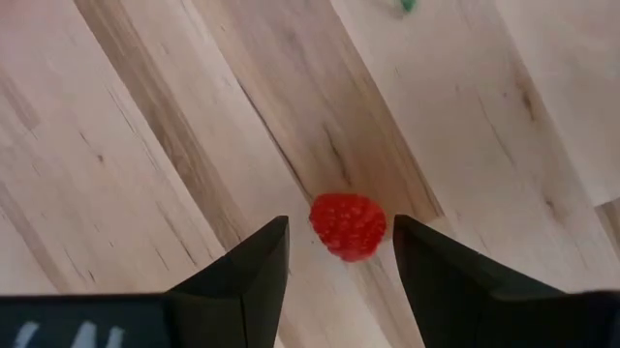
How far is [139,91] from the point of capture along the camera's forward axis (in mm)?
129

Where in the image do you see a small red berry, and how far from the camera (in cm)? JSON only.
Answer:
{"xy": [350, 225], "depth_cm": 10.5}

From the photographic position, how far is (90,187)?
143mm

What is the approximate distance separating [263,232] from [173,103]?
72mm

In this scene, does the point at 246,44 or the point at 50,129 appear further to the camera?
the point at 50,129

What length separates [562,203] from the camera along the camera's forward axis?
4.23 inches

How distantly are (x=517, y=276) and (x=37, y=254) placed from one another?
207mm

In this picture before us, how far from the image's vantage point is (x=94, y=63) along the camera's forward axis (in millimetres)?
130

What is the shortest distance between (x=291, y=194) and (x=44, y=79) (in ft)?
0.395

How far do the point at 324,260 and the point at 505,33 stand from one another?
0.103m

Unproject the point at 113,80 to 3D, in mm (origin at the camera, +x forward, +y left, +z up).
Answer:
(130, 85, 39)

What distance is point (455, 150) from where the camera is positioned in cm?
11.0

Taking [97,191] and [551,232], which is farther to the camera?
[97,191]

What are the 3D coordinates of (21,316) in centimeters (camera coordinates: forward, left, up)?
(3.5, 3.3, -1.6)

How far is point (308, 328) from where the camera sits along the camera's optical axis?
0.449 ft

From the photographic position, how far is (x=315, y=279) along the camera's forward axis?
0.131 m

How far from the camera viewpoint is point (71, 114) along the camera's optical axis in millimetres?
137

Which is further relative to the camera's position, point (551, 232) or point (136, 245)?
point (136, 245)
